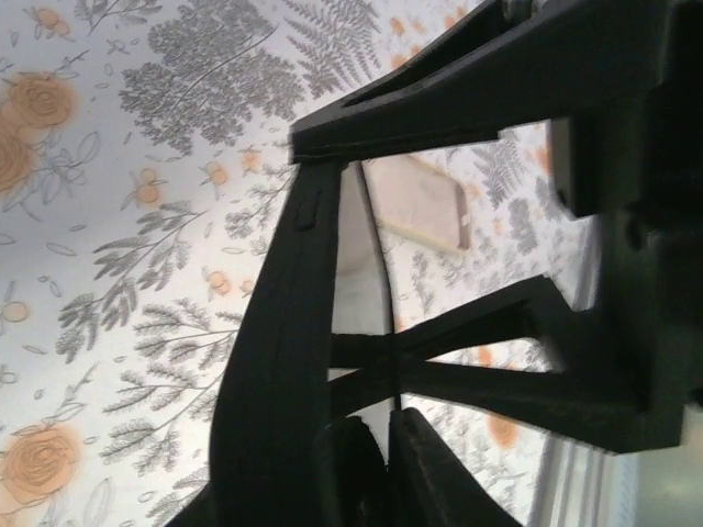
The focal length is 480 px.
Of point (208, 315) and point (603, 210), the more distant from the viewpoint is point (208, 315).
The distance from point (116, 192) to point (603, 210) is 8.8 inches.
From where the picture was taken, point (59, 78) is about 9.5 inches away.
From the viewpoint of this photo, point (701, 213) is 4.3 inches away.
The distance from point (8, 251) to point (208, 315) is 3.9 inches.
